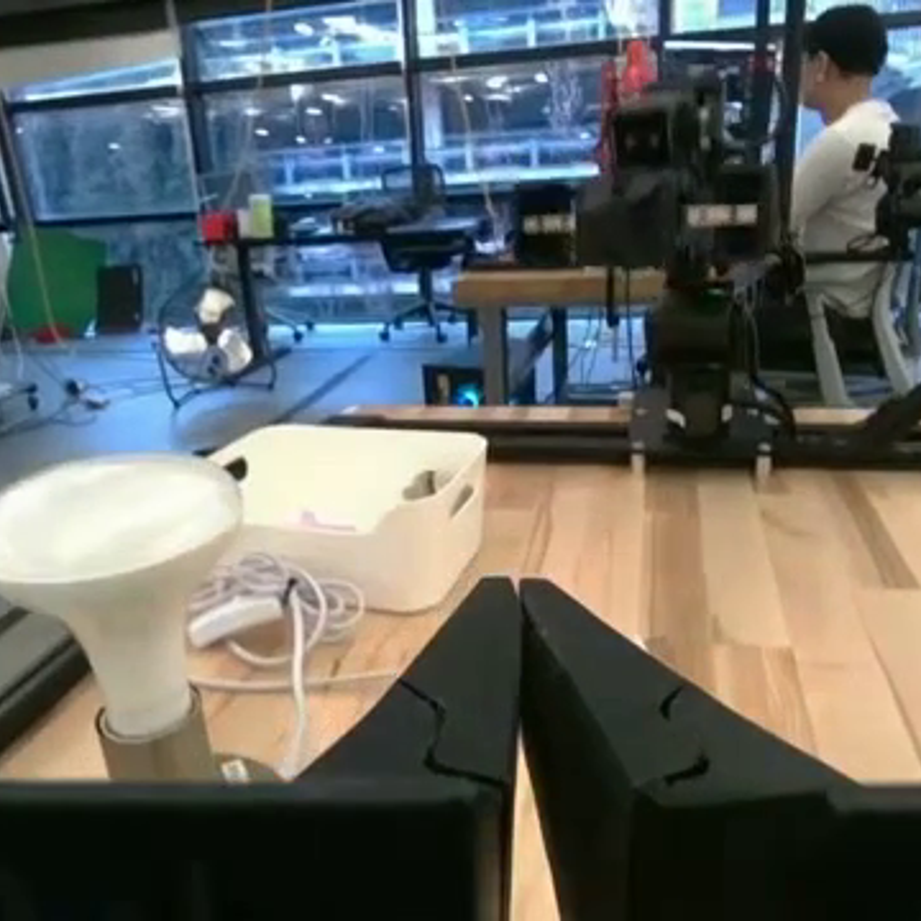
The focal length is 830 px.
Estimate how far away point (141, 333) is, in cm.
512.8
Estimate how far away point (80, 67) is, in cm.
467.7
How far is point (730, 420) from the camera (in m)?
0.74
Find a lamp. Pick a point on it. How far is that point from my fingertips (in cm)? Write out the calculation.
Where the fingertips would meet: pixel (519, 614), depth ~ 11.0 cm
Lamp: pixel (98, 538), depth ~ 26.6 cm
Ahead = object depth - fingertip depth = 26.6 - 11.0 = 15.6 cm
Right of the fingertips ~ -12.1 cm
Down from the fingertips ~ 0.3 cm
Straight-line distance = sqrt(ahead**2 + right**2 + down**2) = sqrt(15.6**2 + (-12.1)**2 + 0.3**2) = 19.7 cm
